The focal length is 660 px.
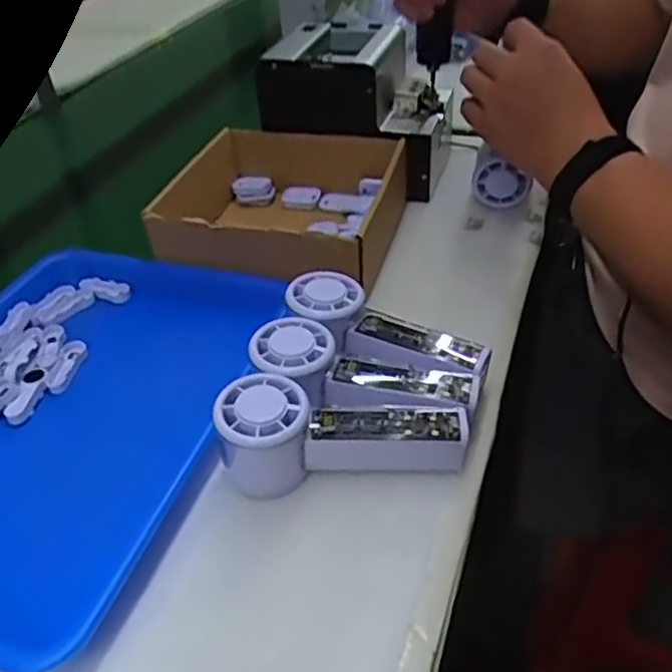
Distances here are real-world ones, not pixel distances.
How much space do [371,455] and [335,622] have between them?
0.324 ft

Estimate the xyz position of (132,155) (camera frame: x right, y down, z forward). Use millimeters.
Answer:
(-335, -297, 1088)

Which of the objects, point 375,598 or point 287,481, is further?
point 287,481

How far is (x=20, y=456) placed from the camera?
0.46m

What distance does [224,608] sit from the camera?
1.197ft

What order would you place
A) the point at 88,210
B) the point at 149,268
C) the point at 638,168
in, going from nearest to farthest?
the point at 638,168 < the point at 149,268 < the point at 88,210

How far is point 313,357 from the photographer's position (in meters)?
0.44

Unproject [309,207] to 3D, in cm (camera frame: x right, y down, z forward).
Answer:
(-2.9, -14.0, 71.7)

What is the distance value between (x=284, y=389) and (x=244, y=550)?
0.324ft

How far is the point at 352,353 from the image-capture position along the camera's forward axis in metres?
0.48

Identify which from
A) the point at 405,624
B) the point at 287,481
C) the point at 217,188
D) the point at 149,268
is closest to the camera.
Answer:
the point at 405,624

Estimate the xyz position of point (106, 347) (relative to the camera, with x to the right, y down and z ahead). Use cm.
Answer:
(-18.7, 0.9, 53.9)

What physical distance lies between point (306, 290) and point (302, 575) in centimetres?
20.4

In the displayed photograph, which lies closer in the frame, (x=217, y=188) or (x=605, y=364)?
(x=605, y=364)

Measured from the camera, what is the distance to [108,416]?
481mm

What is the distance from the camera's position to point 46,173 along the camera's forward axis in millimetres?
1121

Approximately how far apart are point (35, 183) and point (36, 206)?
40 mm

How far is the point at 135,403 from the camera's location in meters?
0.49

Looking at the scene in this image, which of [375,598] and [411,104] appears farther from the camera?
[411,104]

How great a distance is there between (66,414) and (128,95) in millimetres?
756

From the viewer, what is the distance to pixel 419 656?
0.34 m

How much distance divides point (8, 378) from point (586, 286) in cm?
53.0

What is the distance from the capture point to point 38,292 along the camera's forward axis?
1.919ft
